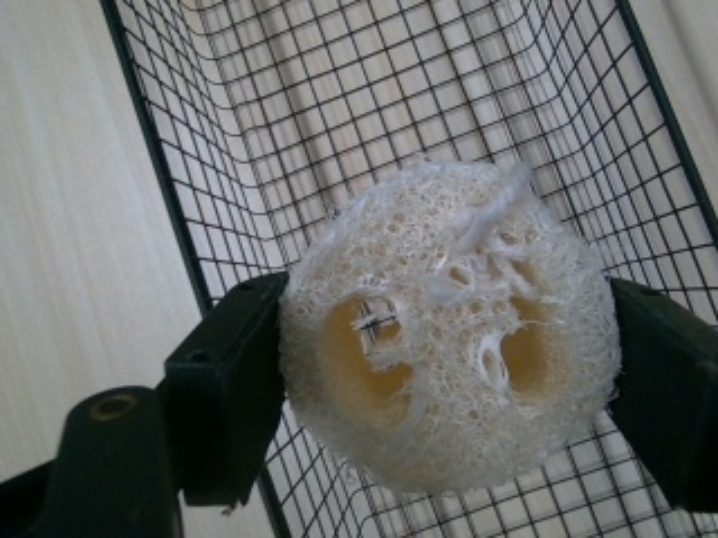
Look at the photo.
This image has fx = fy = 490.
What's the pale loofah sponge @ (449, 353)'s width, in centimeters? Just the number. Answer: 5.0
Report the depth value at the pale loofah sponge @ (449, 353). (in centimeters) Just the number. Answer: 7.2
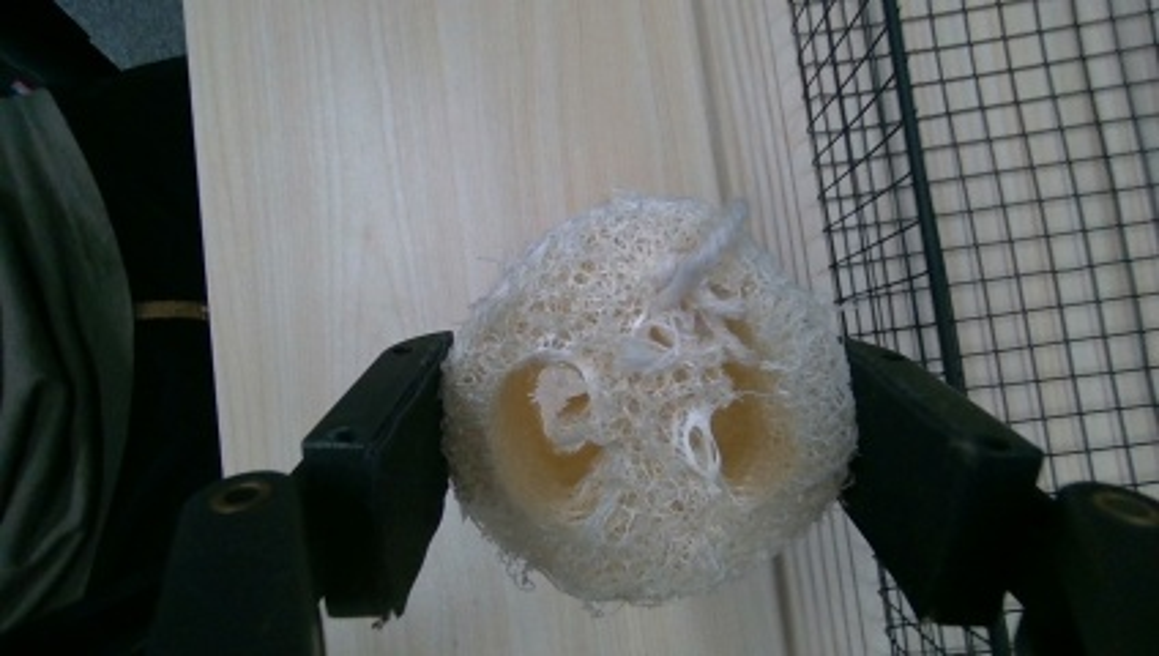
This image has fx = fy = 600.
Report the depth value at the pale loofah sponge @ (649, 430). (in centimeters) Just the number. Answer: 7.2
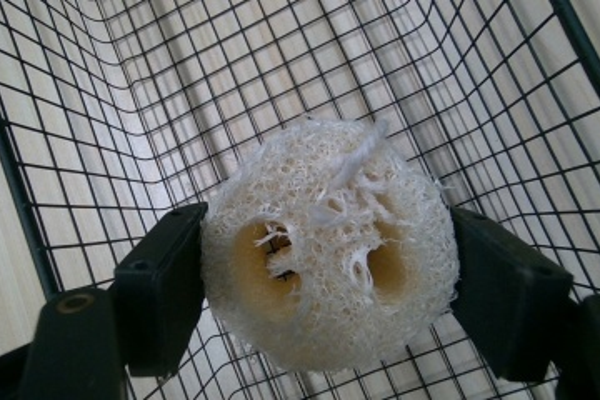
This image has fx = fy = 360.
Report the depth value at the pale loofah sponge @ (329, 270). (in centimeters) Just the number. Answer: 7.2
